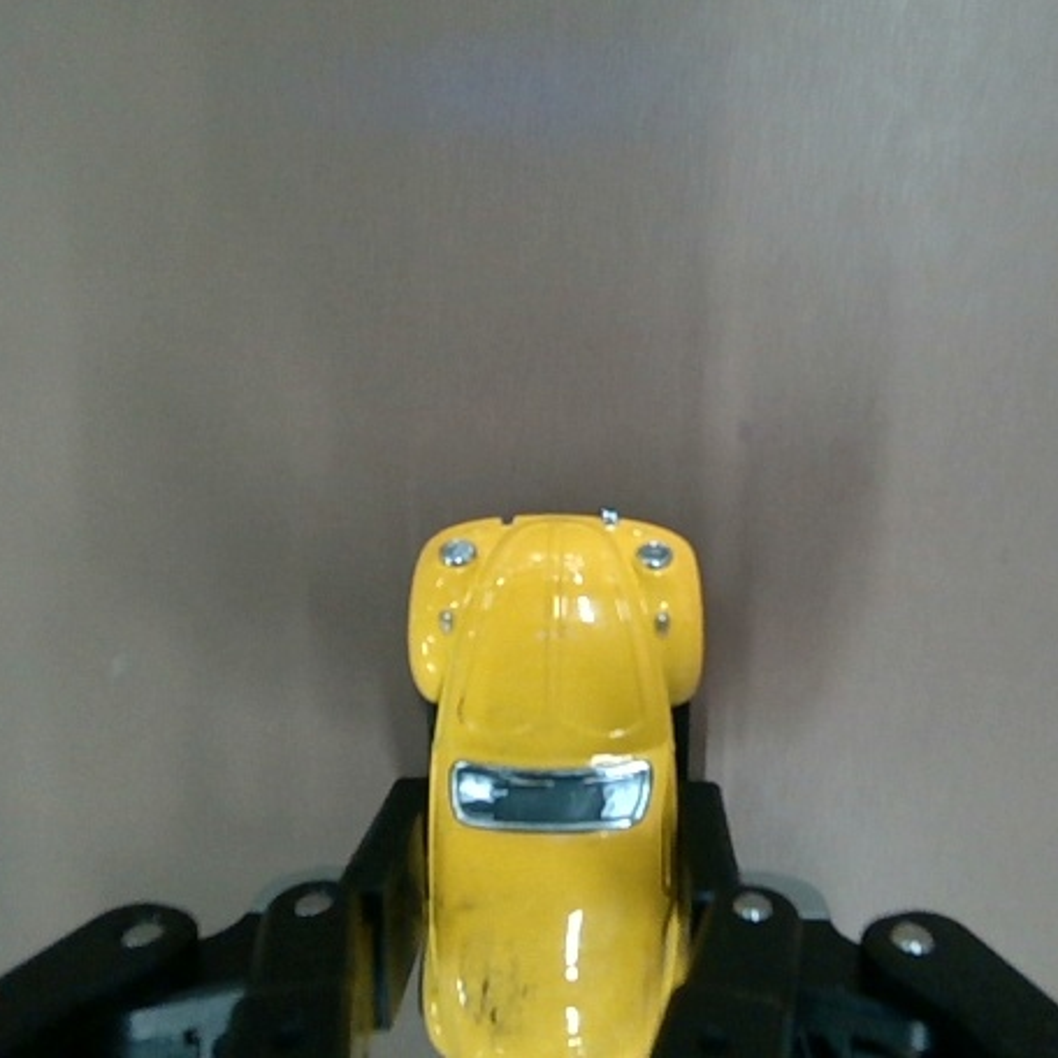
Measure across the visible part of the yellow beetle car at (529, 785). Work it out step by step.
True span: about 3.7 cm
Edge pixels: (430, 785), (676, 785)
Span in the image = 676 - 430 = 246 px
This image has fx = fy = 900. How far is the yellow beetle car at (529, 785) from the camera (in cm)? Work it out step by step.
Distance = focal length * true span / span in the image = 900 * 3.7 / 246 = 13.5 cm
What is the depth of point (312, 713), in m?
0.159
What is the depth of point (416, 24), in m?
0.141
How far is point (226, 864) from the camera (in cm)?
16.4
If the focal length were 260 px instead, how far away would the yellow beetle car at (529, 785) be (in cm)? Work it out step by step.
Distance = focal length * true span / span in the image = 260 * 3.7 / 246 = 3.9 cm
